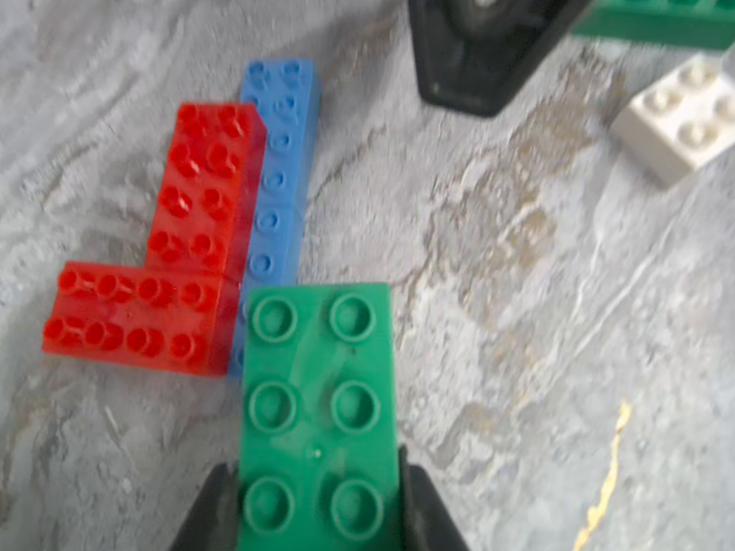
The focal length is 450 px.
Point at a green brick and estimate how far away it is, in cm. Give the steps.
Location: (317, 549)
Edge pixels: (239, 475), (398, 473)
Apparent size = √((398 - 239)² + (475 - 473)²) = 159 px
Physical size ≈ 3.0 cm
Distance = focal length · physical size / apparent size = 450 · 3.0 / 159 = 8.5 cm
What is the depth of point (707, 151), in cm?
15.7
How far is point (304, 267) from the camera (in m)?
0.191
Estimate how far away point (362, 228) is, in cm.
19.1
